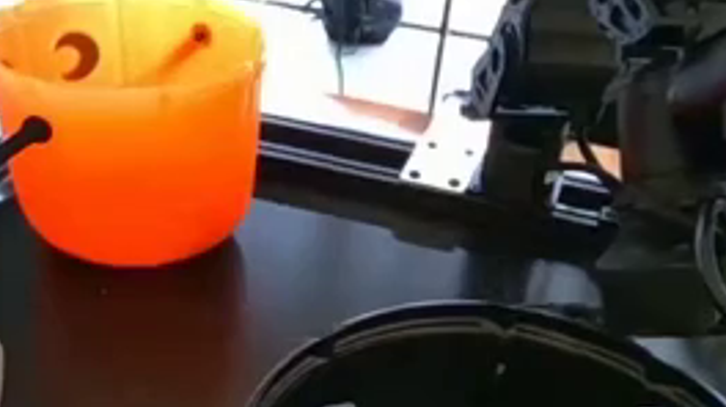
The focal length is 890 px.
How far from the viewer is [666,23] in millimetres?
405

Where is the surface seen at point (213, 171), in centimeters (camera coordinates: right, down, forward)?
(-9.0, -1.8, 54.3)

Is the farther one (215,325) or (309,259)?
(309,259)

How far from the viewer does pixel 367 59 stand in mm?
3161

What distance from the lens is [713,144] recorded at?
38.6 cm

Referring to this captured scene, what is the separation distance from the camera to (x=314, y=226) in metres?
0.628

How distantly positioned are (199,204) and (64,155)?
0.280 feet

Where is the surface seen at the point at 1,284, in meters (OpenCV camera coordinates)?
(-0.219, 0.050, 0.541)

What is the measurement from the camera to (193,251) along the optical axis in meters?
0.568

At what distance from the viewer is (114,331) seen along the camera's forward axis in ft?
1.684

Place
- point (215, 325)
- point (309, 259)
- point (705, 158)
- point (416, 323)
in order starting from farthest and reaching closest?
point (309, 259)
point (215, 325)
point (705, 158)
point (416, 323)

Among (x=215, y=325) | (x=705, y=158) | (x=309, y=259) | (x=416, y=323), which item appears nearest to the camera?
(x=416, y=323)

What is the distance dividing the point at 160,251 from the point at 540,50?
0.888 feet

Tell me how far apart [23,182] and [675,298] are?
373 millimetres

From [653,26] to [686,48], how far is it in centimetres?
1.8

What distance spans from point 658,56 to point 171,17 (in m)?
0.343

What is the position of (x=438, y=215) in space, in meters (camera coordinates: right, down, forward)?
(0.055, 0.010, 0.656)

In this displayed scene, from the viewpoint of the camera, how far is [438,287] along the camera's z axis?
0.579 m

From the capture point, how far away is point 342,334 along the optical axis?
0.324 meters

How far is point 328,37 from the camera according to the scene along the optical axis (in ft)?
10.673

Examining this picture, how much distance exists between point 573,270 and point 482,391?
0.276 metres

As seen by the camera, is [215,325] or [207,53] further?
[207,53]

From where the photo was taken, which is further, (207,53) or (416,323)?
(207,53)
